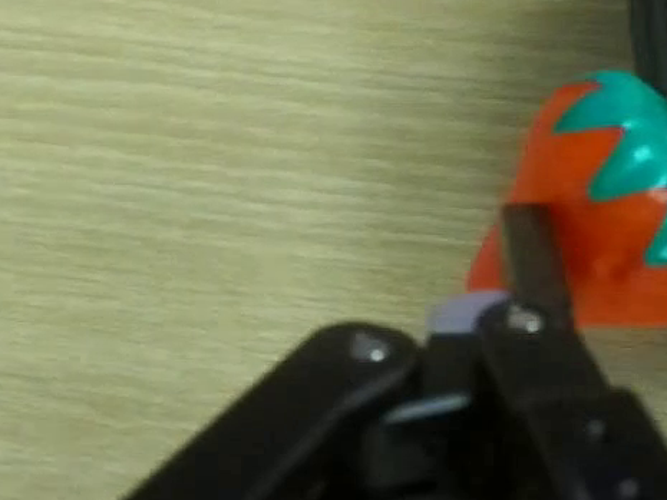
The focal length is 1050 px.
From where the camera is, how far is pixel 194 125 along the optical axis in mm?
317

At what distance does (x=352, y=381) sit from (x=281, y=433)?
0.034 feet

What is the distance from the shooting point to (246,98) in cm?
31.2

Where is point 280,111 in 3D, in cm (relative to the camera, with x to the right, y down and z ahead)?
(-1.5, -4.1, 30.9)

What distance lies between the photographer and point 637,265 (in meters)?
0.15

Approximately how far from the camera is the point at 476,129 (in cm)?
29.2

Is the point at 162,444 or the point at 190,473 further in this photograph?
the point at 162,444

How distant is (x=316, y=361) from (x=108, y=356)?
0.23 metres

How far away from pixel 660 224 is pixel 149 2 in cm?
20.6

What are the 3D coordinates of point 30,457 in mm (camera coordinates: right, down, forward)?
(-90, 62, 342)

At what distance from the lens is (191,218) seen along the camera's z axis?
1.050ft

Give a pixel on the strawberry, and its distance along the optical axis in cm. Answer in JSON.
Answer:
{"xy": [626, 199], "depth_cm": 15.7}

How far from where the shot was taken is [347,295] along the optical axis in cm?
30.9

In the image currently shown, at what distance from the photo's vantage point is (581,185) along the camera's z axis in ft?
0.53

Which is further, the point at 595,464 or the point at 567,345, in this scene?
the point at 567,345

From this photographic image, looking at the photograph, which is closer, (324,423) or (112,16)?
(324,423)

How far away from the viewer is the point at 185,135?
0.32 meters

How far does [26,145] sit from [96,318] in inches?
2.24
